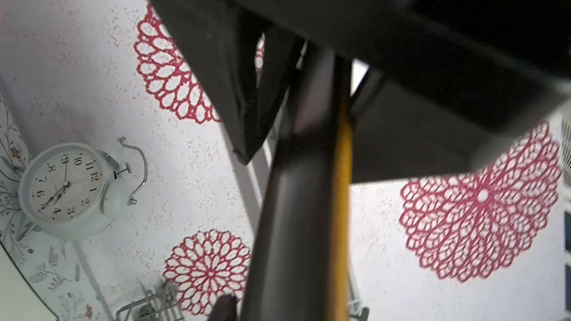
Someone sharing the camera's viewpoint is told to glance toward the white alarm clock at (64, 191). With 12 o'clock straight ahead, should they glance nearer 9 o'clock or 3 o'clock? 9 o'clock
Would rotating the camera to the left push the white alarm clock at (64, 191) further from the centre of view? no
